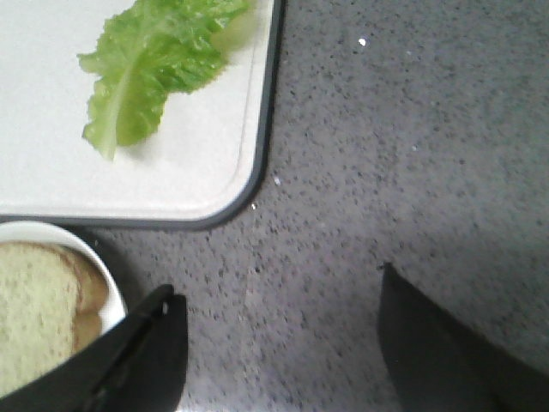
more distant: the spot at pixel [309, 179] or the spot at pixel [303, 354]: The spot at pixel [309, 179].
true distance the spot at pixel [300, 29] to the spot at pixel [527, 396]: 284 mm.
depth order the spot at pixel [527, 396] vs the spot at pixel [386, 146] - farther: The spot at pixel [386, 146].
